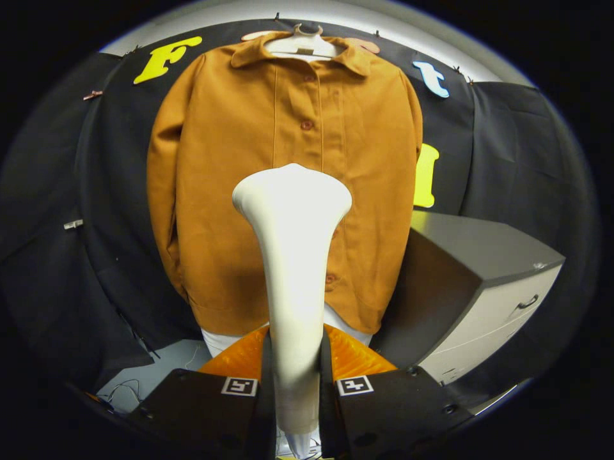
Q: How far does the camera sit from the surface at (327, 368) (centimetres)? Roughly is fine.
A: 8 cm.
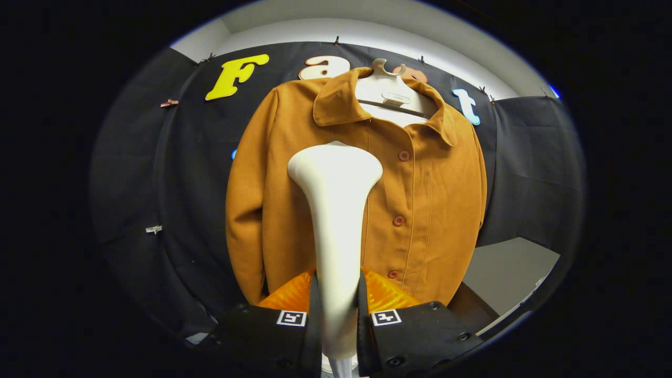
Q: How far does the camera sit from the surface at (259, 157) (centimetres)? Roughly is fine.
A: 20 cm.
